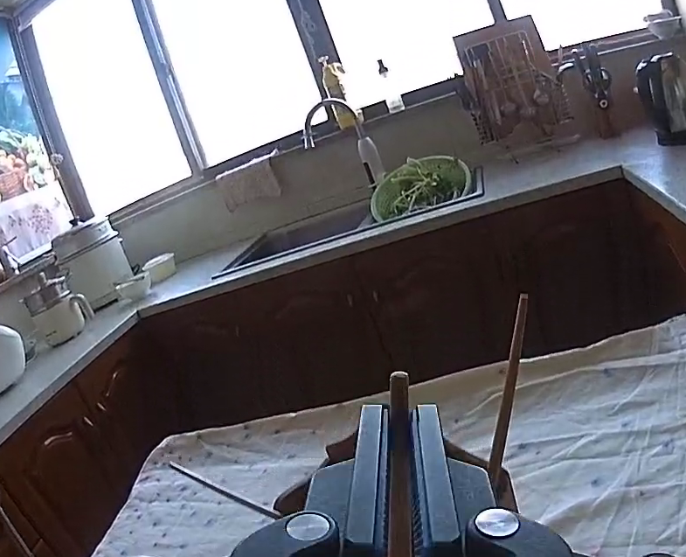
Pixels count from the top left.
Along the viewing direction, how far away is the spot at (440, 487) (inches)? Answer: Close to 3.6 inches.
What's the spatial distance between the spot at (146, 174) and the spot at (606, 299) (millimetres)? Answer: Straight line: 1914 millimetres.
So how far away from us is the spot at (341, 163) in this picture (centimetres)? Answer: Approximately 183.4 centimetres.
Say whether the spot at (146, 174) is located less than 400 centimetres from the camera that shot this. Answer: Yes
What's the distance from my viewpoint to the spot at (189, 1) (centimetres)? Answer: Somewhere near 196.5 centimetres.
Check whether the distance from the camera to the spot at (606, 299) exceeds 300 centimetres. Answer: No
